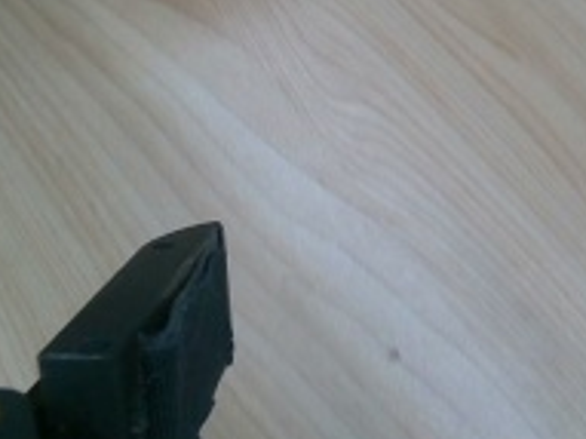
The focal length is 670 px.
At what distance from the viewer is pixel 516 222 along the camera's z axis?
0.752 ft

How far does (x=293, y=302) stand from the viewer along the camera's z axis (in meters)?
0.208

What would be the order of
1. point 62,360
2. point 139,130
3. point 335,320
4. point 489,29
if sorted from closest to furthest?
point 62,360 → point 335,320 → point 139,130 → point 489,29

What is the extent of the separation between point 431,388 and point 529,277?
5.4 cm

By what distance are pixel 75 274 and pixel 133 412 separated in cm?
14.3

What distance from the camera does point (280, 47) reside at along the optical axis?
0.252m

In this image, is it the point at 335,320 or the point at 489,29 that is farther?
the point at 489,29

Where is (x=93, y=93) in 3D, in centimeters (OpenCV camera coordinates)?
(-6.5, -4.2, 23.3)

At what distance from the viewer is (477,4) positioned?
0.274 metres

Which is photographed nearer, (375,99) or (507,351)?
(507,351)

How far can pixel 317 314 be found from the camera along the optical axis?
0.680ft

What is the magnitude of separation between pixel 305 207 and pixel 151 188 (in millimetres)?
49

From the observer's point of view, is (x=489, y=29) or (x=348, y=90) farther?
(x=489, y=29)

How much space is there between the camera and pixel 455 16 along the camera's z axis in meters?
0.269

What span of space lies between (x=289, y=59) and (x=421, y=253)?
8.8 cm

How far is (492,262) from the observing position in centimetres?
22.1

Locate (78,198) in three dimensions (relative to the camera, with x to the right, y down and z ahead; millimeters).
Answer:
(-64, -7, 216)

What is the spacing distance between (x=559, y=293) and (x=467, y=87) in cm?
8.8

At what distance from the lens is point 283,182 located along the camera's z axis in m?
0.226

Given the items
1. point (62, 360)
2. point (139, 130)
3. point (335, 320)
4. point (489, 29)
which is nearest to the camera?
point (62, 360)

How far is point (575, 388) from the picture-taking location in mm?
204

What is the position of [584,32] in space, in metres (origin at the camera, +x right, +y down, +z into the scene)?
(0.127, -0.082, 0.275)

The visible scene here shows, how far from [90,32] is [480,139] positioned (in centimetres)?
14.4
